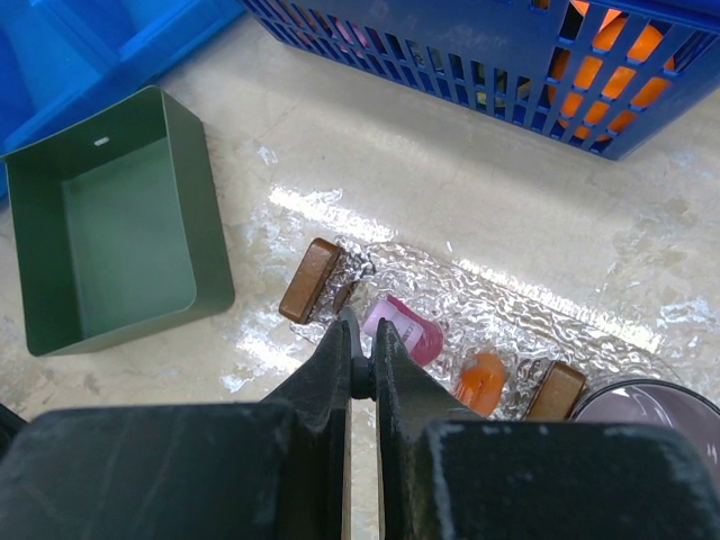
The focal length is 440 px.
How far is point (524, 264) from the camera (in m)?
0.342
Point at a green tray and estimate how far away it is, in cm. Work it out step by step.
Position in the image: (124, 255)
Edges: (16, 239), (216, 201)
Apparent size = sqrt((216 - 16)^2 + (239 - 201)^2) = 204 px
Real size ≈ 19.3 cm
Depth = focal length * real size / apparent size = 440 * 19.3 / 204 = 41.6 cm
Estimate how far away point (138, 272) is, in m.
0.437
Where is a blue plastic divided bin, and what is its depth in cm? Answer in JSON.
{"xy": [488, 56], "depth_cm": 26.0}
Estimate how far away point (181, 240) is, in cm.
42.8
